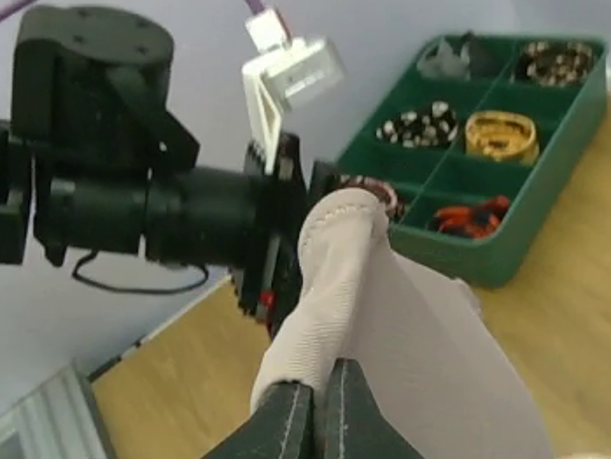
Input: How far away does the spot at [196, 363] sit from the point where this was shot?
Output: 79.0 cm
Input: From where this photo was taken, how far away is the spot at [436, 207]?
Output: 71.4 cm
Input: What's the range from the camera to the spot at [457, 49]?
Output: 85.0 cm
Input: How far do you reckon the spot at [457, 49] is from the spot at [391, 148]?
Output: 16.8 cm
